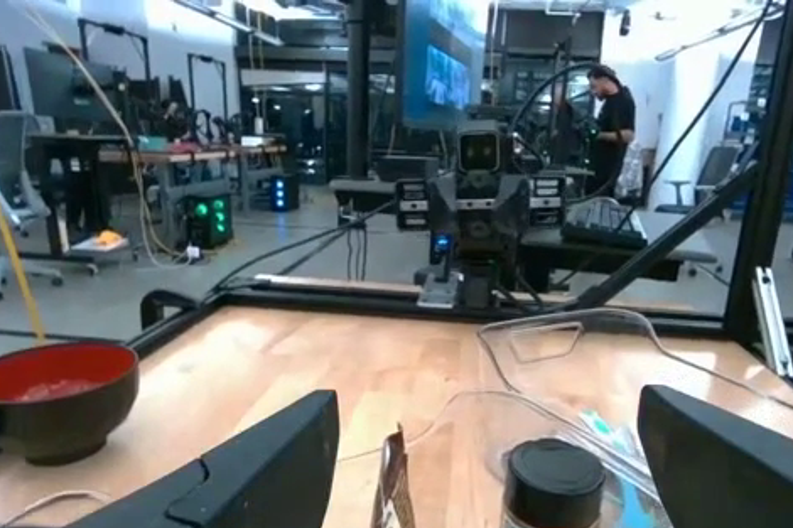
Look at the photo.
the brown-lidded jar at pixel (547, 505) camera range ... 0.236 m
the brown-lidded jar at pixel (547, 505) vertical alignment error from the tool axis, hand camera ... Down: 0.105 m
